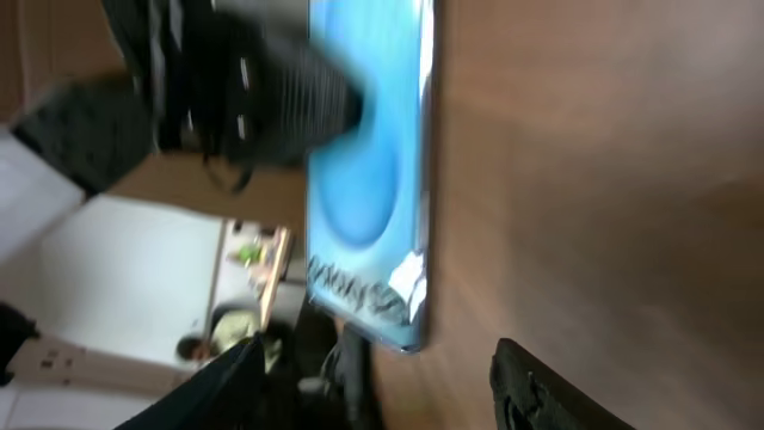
Query: Calculate the gripper-frame translation, excluding approach, that aligns the gripper with the phone at 363,179. Measure in millimeters.
Result: 5 to the left, 29 up
Query: gripper pushed 100mm where it points... still short of the phone at 363,179?
Result: No
